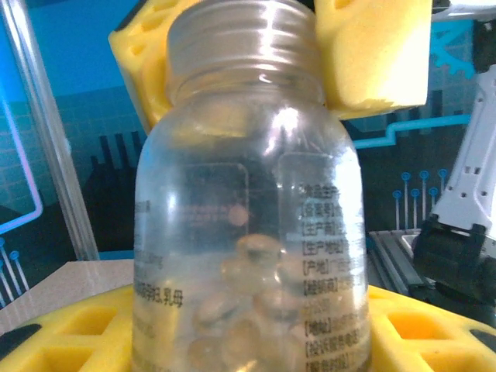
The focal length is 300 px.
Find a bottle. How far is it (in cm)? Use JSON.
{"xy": [250, 278], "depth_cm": 4.6}
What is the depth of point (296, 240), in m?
0.048
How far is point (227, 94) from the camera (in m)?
0.053
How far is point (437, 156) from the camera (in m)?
0.619
